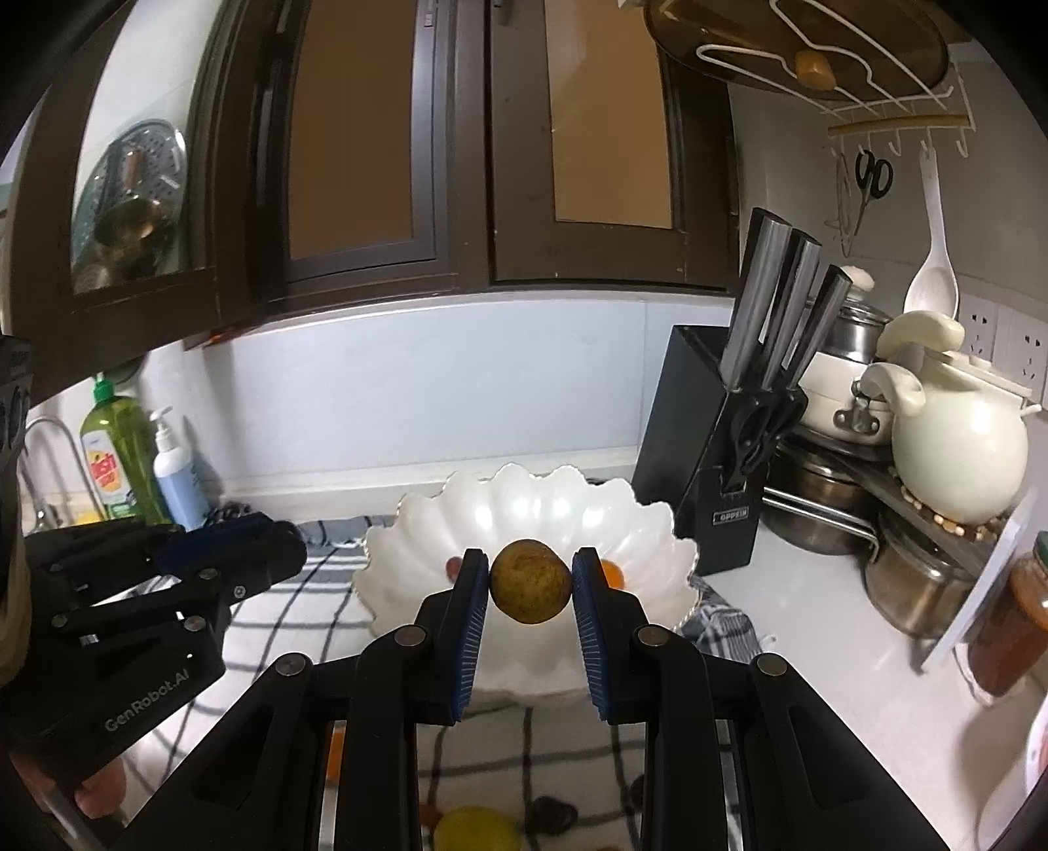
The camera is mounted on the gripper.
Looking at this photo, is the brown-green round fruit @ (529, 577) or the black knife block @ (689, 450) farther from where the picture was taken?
The black knife block.

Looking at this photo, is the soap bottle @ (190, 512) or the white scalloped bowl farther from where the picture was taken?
The soap bottle.

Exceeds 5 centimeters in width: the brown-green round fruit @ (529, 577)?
Nope.

